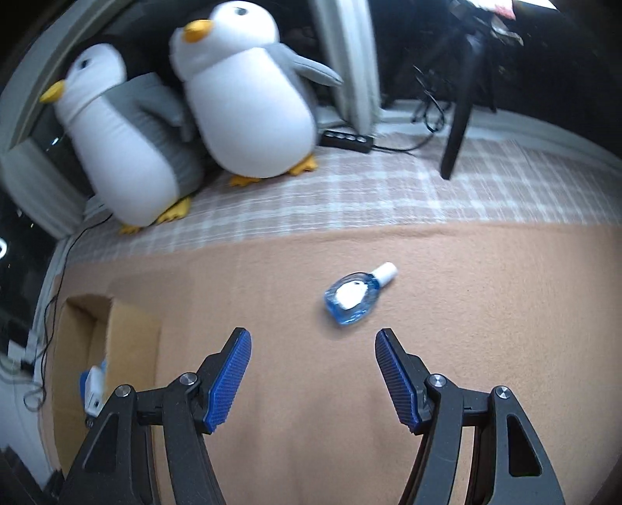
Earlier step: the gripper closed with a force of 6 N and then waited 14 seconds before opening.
Q1. Distance between pixel <335, 357> and the point at <458, 124> please
Round it. Answer in a sentence.
A1. I get 0.23 m.

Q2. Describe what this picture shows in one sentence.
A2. Two black grippers with blue pads reach over a brown surface holding a small clear-blue bottle and an open cardboard box, with two plush penguins and a black tripod by the windows behind.

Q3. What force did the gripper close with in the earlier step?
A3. 6 N

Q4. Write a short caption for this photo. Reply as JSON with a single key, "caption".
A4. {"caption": "Two robot grippers facing a small blue bottle, with plush penguins behind"}

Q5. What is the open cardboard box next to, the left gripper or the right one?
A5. The left gripper

Q6. From this vantage point, how far off is the point at <458, 124>? Round it. Tell me briefly.
A6. Roughly 0.17 m.

Q7. Which object, the white cap at <385, 274> or the black power strip at <348, 140>, has more distance to the camera? Answer in a sentence.
A7. I'd go with the black power strip.

